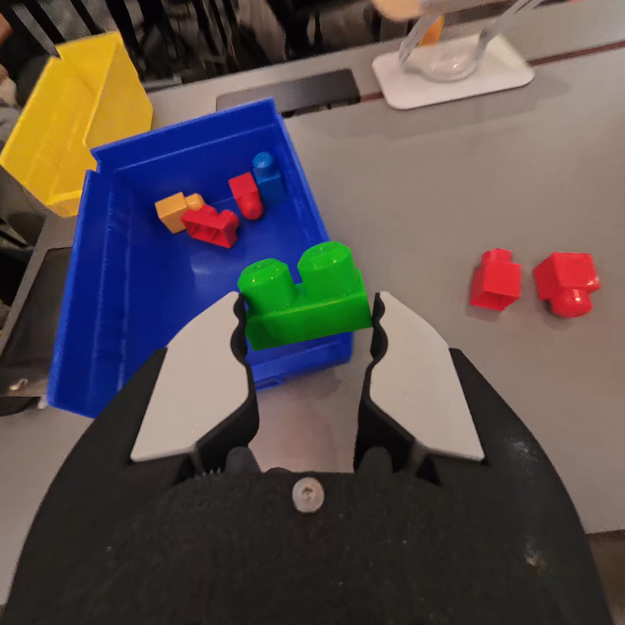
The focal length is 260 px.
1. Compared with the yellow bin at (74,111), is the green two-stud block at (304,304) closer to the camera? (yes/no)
yes
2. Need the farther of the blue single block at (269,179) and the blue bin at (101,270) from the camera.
blue single block
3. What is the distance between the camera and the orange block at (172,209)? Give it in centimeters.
33.5
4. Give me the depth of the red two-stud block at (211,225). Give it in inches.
12.4
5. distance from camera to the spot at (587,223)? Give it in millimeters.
297
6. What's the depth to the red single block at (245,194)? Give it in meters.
0.332
